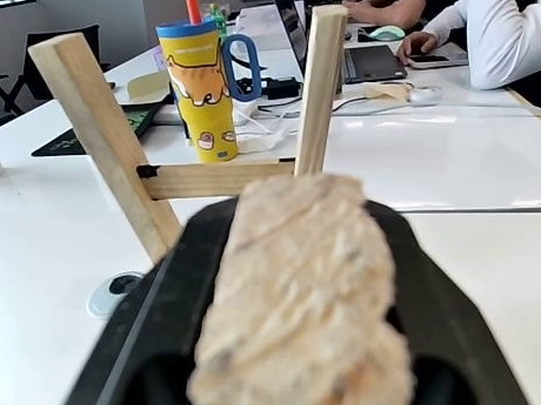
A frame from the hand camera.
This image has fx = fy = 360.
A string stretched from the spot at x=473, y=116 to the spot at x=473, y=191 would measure 24 centimeters.
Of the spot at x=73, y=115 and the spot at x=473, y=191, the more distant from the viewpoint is the spot at x=473, y=191.
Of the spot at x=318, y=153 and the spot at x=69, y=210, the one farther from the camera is the spot at x=69, y=210.
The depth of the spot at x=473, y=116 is 60 centimeters.
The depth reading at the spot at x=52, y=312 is 36 centimeters.
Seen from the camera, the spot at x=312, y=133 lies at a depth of 21 centimeters.
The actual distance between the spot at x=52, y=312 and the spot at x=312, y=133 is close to 31 centimeters.
